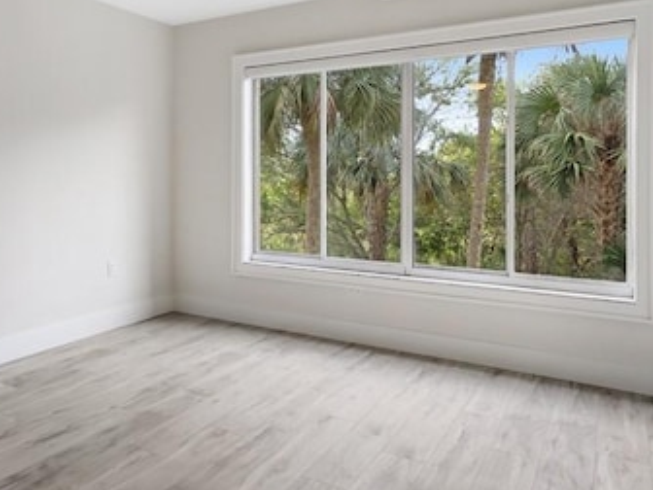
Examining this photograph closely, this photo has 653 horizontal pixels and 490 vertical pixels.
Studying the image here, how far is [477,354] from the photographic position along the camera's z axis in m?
3.91

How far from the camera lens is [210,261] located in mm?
4712

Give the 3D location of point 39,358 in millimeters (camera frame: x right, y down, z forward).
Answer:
(-1886, 753, 3477)

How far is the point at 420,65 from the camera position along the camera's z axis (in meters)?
4.08

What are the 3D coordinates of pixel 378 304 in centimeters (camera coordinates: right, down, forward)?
(32, 40, 415)

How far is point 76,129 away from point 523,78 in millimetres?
3088

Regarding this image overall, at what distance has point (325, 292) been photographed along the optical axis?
170 inches

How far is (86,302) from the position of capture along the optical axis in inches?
157

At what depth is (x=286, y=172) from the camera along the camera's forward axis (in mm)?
4613

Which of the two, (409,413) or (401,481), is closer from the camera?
(401,481)

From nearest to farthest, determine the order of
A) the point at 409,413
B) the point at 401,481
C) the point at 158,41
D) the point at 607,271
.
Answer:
the point at 401,481
the point at 409,413
the point at 607,271
the point at 158,41

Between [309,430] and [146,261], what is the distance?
7.81ft

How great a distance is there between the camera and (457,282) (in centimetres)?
399

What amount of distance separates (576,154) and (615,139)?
216 millimetres

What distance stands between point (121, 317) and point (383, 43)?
2.88 meters

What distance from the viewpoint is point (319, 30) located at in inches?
163

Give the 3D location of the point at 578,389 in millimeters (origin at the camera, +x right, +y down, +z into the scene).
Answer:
(1361, 784, 3588)

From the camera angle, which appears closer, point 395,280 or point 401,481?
point 401,481

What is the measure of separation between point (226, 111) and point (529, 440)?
10.2 feet

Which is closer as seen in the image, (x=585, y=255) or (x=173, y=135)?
(x=585, y=255)

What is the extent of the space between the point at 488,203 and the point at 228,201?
197cm

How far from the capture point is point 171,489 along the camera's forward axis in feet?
7.21

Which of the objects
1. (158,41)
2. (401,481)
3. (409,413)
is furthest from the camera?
(158,41)
